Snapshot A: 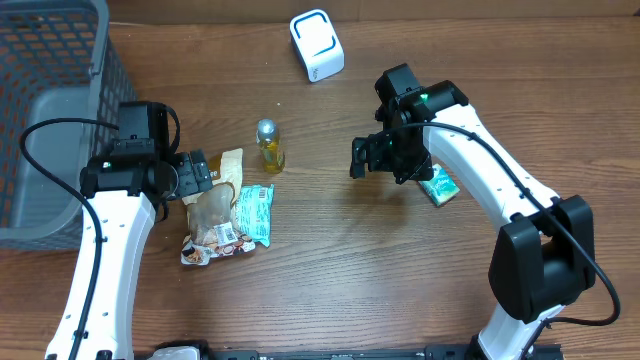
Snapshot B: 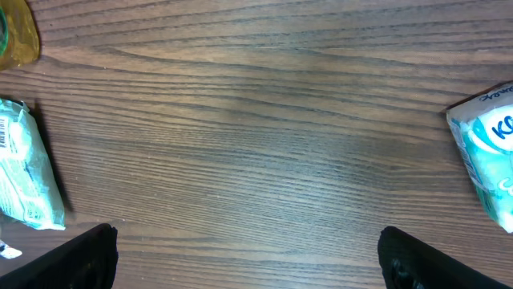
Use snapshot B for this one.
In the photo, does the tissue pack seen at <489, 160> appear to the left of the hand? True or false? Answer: False.
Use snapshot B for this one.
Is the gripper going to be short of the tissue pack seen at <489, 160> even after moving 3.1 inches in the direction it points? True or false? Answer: False.
